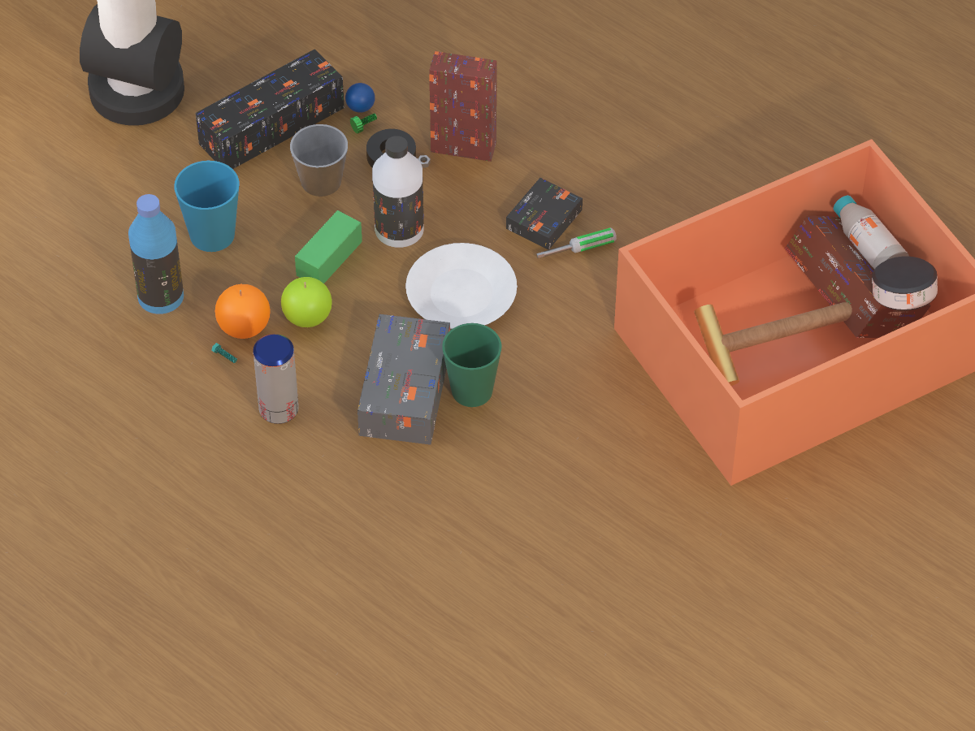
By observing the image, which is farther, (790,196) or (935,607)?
(790,196)

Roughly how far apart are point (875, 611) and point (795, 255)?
543 millimetres

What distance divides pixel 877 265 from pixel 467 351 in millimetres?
562

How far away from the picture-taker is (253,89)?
13.655 feet

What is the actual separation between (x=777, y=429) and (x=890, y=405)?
0.20 metres

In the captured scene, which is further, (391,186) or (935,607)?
(391,186)

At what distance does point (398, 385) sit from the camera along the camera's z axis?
3.85m

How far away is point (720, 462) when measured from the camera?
382.7 centimetres

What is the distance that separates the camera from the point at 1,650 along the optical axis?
3.67 meters

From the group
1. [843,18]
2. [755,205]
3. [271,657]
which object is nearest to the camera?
[271,657]

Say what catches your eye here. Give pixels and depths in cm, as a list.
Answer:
- screwdriver (584,242): 405.2 cm
- box (844,277): 391.7 cm

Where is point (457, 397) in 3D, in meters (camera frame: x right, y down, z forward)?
(-0.041, 0.043, 3.898)

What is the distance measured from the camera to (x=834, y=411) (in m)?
3.82

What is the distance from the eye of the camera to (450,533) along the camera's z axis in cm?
377.9

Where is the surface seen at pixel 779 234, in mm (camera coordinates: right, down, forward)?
(401, -180, 4009)

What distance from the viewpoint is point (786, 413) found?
3.76m

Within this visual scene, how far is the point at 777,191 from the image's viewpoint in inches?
154.62

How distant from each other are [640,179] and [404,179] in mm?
376
